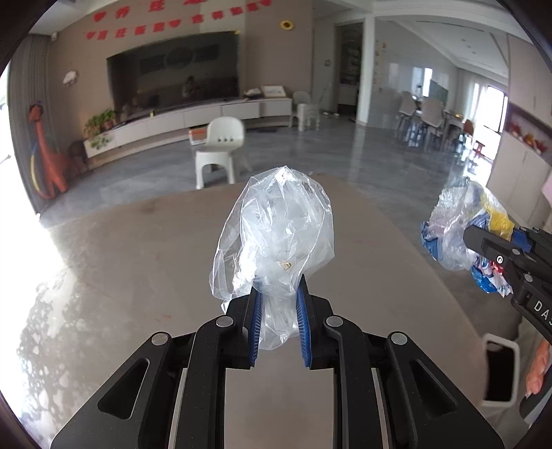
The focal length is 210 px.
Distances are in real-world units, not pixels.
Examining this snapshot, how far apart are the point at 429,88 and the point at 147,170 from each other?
523.9 centimetres

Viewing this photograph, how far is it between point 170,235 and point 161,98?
93.86 inches

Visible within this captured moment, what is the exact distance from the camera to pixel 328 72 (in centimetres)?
338.0

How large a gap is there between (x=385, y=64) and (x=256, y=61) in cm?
227.1

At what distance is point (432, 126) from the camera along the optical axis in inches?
97.13

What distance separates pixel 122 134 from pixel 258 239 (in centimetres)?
271.2

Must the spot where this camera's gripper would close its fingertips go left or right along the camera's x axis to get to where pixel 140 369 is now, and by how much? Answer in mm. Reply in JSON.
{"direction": "left", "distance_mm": 44}

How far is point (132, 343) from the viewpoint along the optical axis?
21.0 cm

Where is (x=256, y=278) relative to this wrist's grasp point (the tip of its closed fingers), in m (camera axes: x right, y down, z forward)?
(-0.008, -0.015, -0.044)

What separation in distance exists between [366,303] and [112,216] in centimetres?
59.9

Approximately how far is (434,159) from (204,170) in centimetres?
290.9

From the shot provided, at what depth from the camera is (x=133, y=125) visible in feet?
5.89

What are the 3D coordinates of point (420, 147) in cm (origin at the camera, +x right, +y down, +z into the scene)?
(228.1, -132.6, 260.8)

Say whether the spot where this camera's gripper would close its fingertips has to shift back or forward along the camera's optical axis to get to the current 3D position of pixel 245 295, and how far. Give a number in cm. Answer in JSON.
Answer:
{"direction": "back", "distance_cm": 4.5}

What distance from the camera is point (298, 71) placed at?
2.28 meters

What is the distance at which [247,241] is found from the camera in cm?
8.7

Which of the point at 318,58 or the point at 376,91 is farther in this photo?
the point at 318,58

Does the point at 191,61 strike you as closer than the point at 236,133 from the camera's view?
No

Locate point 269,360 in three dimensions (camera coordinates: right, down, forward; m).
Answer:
(-0.008, 0.151, 0.217)

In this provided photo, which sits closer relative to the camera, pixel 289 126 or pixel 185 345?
pixel 185 345

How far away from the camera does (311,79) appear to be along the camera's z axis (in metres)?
2.42

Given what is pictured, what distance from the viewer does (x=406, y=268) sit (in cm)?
32.2

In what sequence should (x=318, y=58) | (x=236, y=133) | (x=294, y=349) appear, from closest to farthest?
(x=294, y=349)
(x=236, y=133)
(x=318, y=58)

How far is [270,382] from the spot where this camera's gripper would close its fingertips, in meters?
0.15

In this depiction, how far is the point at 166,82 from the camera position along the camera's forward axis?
1727mm

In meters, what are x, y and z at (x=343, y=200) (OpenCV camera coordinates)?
(0.159, -0.072, 0.484)

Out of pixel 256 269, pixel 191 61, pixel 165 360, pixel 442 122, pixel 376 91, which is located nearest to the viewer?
pixel 165 360
